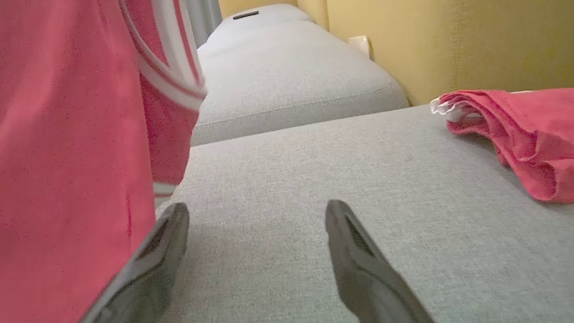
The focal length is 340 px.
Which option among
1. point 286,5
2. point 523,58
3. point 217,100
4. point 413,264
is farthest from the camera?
point 286,5

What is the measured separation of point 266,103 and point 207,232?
1.415 feet

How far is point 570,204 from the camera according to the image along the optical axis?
239 mm

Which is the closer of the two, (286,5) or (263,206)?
(263,206)

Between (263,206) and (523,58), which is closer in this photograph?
(263,206)

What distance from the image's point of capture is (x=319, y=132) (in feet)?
1.358

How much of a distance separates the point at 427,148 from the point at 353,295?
279 mm

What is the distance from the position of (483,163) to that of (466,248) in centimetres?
10.8

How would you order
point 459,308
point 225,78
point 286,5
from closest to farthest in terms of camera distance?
point 459,308 < point 225,78 < point 286,5

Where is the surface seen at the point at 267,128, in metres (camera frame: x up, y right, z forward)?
(0.063, -0.038, 0.644)

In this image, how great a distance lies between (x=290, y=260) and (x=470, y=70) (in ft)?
1.667

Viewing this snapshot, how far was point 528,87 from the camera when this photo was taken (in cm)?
58.5

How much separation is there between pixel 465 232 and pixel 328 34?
1.013m

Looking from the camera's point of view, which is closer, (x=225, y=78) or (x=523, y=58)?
(x=523, y=58)

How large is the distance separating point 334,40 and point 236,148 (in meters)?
0.731

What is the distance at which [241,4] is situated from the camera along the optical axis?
9.019 ft

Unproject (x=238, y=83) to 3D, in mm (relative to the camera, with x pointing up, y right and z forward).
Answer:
(168, -105, 735)

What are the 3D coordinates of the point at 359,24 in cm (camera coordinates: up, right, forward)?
(39.6, 20.8, 103.6)

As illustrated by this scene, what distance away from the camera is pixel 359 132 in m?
0.393

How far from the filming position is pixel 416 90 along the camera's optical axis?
0.684m

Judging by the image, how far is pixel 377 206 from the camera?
260 mm

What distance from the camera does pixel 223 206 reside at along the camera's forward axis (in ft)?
0.935

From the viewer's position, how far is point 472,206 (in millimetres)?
250
